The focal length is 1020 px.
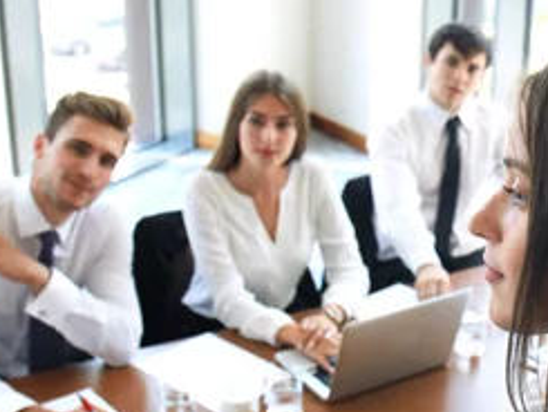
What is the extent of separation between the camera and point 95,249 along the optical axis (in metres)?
2.58

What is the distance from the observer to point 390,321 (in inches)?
82.2

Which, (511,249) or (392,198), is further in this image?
(392,198)

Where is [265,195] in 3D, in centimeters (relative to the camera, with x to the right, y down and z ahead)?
(-2, -3, 306)

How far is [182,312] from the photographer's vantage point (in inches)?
119

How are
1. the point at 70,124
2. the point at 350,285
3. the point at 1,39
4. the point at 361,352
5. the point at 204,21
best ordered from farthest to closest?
the point at 204,21, the point at 1,39, the point at 350,285, the point at 70,124, the point at 361,352

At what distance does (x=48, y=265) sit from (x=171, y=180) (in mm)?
3615

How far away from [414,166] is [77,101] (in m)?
1.46

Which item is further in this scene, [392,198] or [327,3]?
[327,3]

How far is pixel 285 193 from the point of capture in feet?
10.2

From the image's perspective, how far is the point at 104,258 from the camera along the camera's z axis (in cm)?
258

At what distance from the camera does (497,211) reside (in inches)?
40.8

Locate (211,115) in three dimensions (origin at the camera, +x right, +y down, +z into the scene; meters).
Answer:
(-0.39, -0.57, 6.64)

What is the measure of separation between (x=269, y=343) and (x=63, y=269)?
53 cm

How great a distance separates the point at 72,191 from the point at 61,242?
6.0 inches

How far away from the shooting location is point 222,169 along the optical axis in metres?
3.04

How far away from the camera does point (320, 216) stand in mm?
3151

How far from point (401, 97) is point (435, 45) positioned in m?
2.70

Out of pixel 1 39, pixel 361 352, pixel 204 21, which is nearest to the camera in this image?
pixel 361 352

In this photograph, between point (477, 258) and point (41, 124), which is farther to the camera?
point (41, 124)

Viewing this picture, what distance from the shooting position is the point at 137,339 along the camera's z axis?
2458 millimetres

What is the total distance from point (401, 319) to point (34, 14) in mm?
3635

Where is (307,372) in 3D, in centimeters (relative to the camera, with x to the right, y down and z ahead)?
(8, 37, 229)
